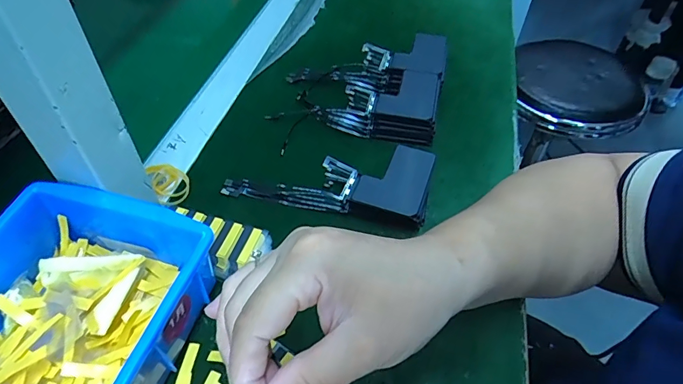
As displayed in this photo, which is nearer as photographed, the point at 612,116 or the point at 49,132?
the point at 49,132

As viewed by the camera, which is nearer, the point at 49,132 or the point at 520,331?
the point at 49,132

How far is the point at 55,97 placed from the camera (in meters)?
0.233

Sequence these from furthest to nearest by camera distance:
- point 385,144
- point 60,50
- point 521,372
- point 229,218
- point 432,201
point 385,144 > point 432,201 > point 229,218 > point 521,372 > point 60,50

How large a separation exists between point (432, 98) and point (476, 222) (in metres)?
0.230

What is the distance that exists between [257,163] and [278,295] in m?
0.242

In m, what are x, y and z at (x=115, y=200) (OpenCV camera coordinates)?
(-0.149, 0.005, 0.281)

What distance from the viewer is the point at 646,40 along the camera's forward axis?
4.803 ft

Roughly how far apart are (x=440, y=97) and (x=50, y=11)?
1.165 feet

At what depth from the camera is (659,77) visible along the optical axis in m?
1.654

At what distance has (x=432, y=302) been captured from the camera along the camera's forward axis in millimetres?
184

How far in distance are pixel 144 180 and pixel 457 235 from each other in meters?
0.239

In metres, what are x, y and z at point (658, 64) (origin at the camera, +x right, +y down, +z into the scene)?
(1.185, -0.477, 1.600)

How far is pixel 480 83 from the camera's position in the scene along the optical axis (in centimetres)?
47.9

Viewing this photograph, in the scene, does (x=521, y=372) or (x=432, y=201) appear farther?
(x=432, y=201)

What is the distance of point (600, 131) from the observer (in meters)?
0.886

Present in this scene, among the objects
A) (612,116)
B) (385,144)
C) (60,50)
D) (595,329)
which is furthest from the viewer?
(612,116)

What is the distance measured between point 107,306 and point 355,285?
184 millimetres

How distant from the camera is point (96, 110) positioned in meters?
0.266

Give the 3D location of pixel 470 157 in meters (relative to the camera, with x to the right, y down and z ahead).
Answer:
(0.125, -0.034, 0.415)

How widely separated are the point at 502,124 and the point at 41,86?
396mm

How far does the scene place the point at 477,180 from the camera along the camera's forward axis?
39.6 cm

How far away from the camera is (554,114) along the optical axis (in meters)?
0.891
